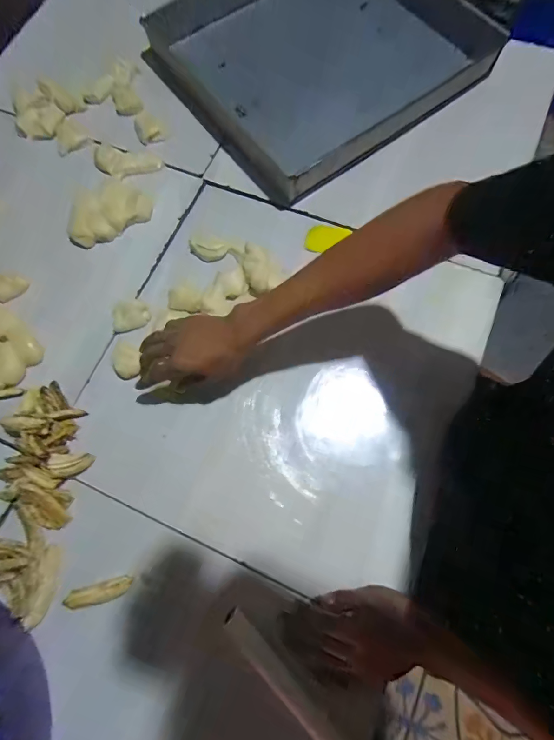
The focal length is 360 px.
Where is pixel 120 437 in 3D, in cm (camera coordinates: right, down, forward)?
(-21.4, 9.2, 49.6)

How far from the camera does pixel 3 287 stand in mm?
544

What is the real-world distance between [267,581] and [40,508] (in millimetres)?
299

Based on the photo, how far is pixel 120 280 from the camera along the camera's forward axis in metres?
0.731

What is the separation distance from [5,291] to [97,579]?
0.429 meters

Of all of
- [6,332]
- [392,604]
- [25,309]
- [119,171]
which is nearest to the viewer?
[392,604]

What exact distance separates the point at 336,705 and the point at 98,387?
465mm

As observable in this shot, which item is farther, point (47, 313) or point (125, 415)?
point (47, 313)

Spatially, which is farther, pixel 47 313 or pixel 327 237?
pixel 47 313

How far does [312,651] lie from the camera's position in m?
0.394

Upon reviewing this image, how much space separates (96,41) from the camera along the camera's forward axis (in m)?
0.678

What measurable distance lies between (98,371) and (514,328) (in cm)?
51.0

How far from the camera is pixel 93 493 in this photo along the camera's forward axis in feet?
1.549

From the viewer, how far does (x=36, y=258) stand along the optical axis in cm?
68.3

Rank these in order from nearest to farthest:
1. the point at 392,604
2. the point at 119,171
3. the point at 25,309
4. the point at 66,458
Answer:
the point at 392,604 → the point at 66,458 → the point at 119,171 → the point at 25,309

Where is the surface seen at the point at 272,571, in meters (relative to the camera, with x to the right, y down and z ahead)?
(-0.006, 0.239, 0.431)

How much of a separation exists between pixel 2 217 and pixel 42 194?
8.0 centimetres

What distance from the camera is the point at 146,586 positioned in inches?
16.98

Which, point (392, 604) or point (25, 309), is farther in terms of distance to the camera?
point (25, 309)

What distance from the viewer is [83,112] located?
2.102ft

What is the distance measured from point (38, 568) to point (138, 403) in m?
0.223

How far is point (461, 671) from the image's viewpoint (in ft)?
1.150

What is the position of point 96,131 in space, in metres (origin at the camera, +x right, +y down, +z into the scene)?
(-0.322, -0.424, 0.649)
